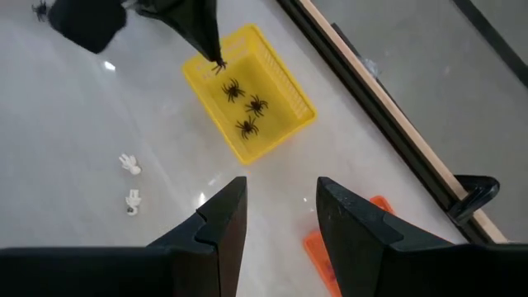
In the end effector's frame, what's the up/down move from the current aim to the yellow basket @ x=257, y=69 in centimeters? Count up as positive.
+2.4
Sideways adjustment for the small black spider @ x=232, y=90 in centimeters? Positive means left.
+5.5
How far is the small white trinket @ x=129, y=161 laterally from where the fingertips are in centimeters? Use signs: + is left.
+19.8
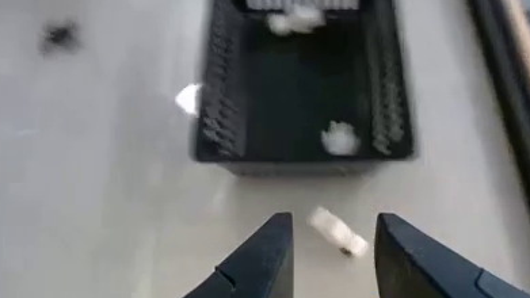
In the end effector's frame, what's the up/down move from the current aim to the black spider @ x=58, y=31 in centimeters? Use signs: + is up.
+3.4
Sideways adjustment for the black basket @ x=294, y=83 in centimeters? Use signs: + is left.
+1.6
How far is the black spider @ x=58, y=31 laterally from where the fingertips are in centimeters? Positive means left.
+18.8
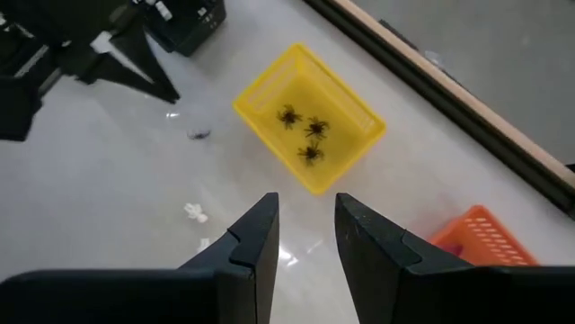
In the end effector's frame, what's the up/down move from the current aim to the orange basket @ x=473, y=238 in centimeters? Positive means up.
-14.8
Sideways adjustment for the small black spider @ x=288, y=116 in centimeters? Use signs: + is left.
+0.7
How far is the orange basket @ x=473, y=238 laterally from where the fingertips are in centimeters? Positive means left.
-20.9
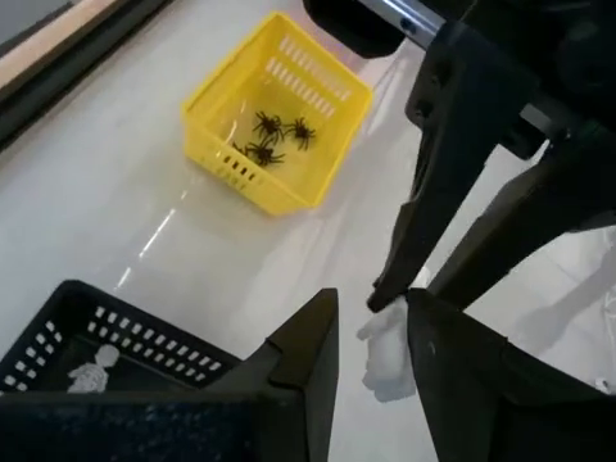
In the end effector's frame, what's the up/down move from the current aim to the black basket @ x=170, y=361 in centimeters? Use signs: + is up.
-10.0
Sideways adjustment for the yellow basket @ x=280, y=77 in centimeters? Count left as positive.
+6.5
How far is the black basket @ x=170, y=361 laterally from where the fingertips are in centimeters? Count left as positive.
+11.1
